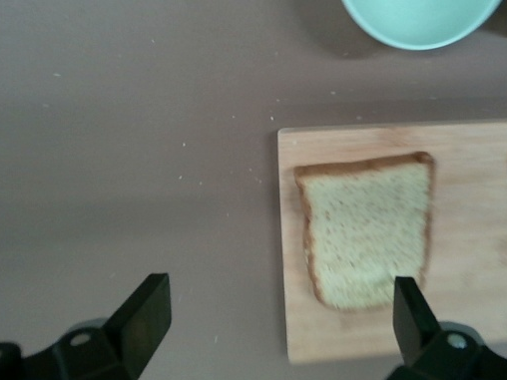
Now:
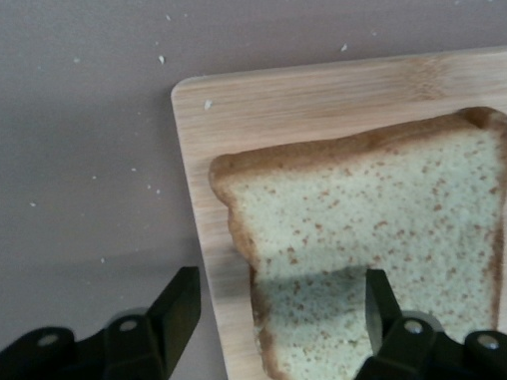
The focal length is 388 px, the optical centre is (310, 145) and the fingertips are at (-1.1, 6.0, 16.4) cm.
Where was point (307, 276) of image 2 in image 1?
[334, 227]
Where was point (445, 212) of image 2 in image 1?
[401, 201]
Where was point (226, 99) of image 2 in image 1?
[302, 140]
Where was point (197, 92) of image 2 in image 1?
[290, 136]
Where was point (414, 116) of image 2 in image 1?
[390, 153]
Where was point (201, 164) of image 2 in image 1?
[287, 169]
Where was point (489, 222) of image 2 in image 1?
[424, 208]
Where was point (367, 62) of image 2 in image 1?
[369, 126]
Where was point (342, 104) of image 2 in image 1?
[356, 146]
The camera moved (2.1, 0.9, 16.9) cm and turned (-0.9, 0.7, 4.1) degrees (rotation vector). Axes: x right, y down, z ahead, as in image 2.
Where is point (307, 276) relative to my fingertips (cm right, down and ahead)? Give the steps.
Match in image 1: (334, 227)
Lens distortion: small
With the camera's turn undone = (334, 227) rotated by (0.9, -0.7, -4.1) degrees = (335, 219)
Shift in y = 219 - 276 = -57 px
Pixels from centre = 219 - 145 = 74 px
Depth = (focal length · move down - pixels from centre · move ahead) / shift = (388 · 0.9 - 74 · 16.9) / (-57) = (349.2 - 1250.6) / (-57) = -901.4 / (-57) = 15.8 cm
Right of the camera = (x - centre x) · depth / focal length = (307 - 310) · 15.8 / 388 = -0.1 cm
Down from the camera = (y - centre y) · depth / focal length = (276 - 145) · 15.8 / 388 = 5.3 cm
Offset = (right, down, depth) - fingertips = (-0.1, 5.3, 15.8) - (-1.1, 6.0, 16.4) = (1.0, -0.7, -0.6) cm
Would closing now pinch that exact spot? yes
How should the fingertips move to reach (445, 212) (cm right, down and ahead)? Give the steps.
Match in image 1: (401, 201)
Lens distortion: small
With the camera's turn undone = (401, 201) rotated by (0.9, -0.7, -4.1) degrees = (399, 188)
Shift in x = 399 - 445 = -46 px
Pixels from centre = 399 - 310 = 89 px
Depth = (focal length · move right - pixels from centre · move ahead) / shift = (388 · 2.1 - 89 · 16.9) / (-46) = (814.8 - 1504.1) / (-46) = -689.3 / (-46) = 15.0 cm
Right of the camera = (x - centre x) · depth / focal length = (445 - 310) · 15.0 / 388 = 5.2 cm
Down from the camera = (y - centre y) · depth / focal length = (212 - 145) · 15.0 / 388 = 2.6 cm
Offset = (right, down, depth) - fingertips = (5.2, 2.6, 15.0) - (-1.1, 6.0, 16.4) = (6.3, -3.4, -1.4) cm
Would closing now pinch that exact spot? no
